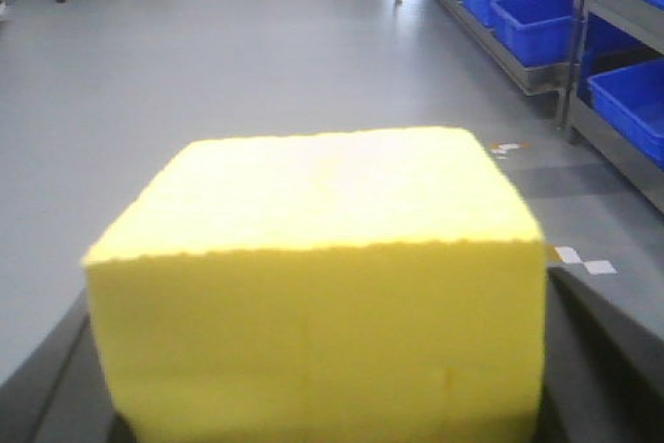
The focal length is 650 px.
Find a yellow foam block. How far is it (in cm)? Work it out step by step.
Location: (322, 291)
Edges: (88, 300), (545, 300)
Span in the image = 545 - 88 = 457 px
Actual span ~ 5.4 cm
Distance = focal length * actual span / span in the image = 650 * 5.4 / 457 = 7.7 cm
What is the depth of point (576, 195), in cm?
189.9
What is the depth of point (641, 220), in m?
1.773
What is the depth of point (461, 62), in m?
2.952
